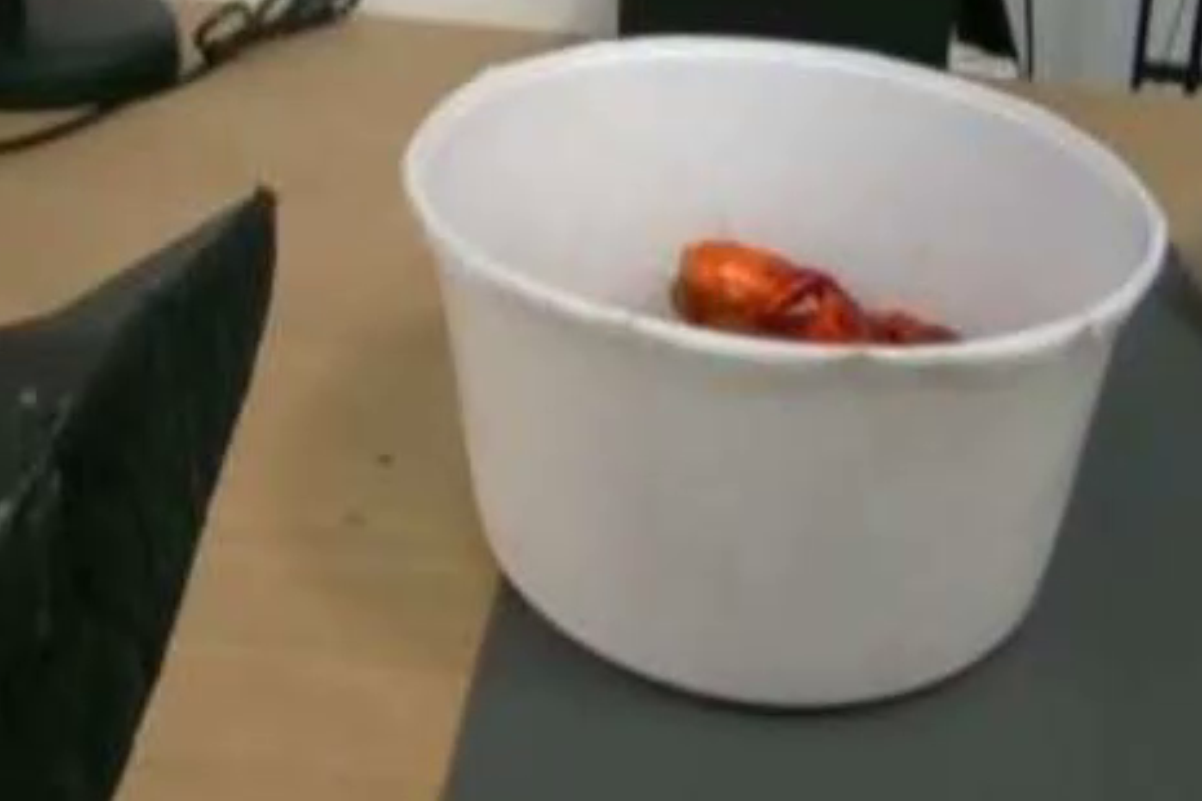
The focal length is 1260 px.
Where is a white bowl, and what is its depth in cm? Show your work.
Pixel: (774, 523)
Edge pixels: (435, 255), (1075, 468)
Apparent span = √((1075 − 435)² + (468 − 255)²) = 675 px
Physical span ≈ 17.8 cm
Distance = focal length × physical span / apparent span = 1260 × 17.8 / 675 = 33.2 cm
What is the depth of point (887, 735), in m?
0.340
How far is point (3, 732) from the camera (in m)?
0.081
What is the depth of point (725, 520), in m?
0.316
